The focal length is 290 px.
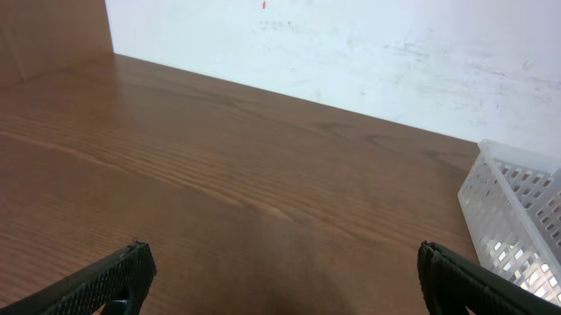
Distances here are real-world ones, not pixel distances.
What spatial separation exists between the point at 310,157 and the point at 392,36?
0.272 m

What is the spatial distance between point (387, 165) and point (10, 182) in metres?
0.490

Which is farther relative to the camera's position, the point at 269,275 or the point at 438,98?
the point at 438,98

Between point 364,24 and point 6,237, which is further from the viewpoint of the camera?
point 364,24

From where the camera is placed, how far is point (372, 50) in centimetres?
52.6

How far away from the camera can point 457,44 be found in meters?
0.488

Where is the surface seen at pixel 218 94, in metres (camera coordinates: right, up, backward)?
(-0.129, 0.128, -0.571)

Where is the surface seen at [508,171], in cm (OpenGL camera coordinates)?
(29.8, -1.9, -37.2)

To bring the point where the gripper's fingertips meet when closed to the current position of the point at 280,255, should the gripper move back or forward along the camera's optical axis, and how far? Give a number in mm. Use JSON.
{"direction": "forward", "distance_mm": 193}

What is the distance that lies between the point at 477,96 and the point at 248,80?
45.4cm

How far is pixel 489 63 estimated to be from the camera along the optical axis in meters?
0.494

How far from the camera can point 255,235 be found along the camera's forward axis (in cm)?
30.4

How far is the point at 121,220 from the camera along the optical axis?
29.1 cm

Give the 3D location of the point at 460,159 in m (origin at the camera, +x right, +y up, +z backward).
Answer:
(0.324, -0.003, -0.516)

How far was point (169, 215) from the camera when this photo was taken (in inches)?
12.04

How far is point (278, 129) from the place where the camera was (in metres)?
0.497

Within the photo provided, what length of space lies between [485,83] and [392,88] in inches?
6.31

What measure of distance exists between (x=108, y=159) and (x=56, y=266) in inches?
6.07

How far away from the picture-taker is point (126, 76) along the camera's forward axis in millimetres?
570

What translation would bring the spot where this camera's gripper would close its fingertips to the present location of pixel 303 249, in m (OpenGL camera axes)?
(0.023, -0.063, -0.204)

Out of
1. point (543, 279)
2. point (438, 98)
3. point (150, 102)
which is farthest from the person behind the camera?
point (438, 98)

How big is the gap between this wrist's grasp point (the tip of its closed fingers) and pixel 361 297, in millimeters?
210

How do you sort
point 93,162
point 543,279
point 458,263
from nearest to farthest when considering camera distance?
point 458,263 < point 543,279 < point 93,162

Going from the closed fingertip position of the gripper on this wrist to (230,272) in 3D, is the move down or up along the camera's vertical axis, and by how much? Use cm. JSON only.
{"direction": "down", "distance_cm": 7.3}

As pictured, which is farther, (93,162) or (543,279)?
(93,162)

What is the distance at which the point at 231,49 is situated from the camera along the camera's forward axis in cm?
59.4
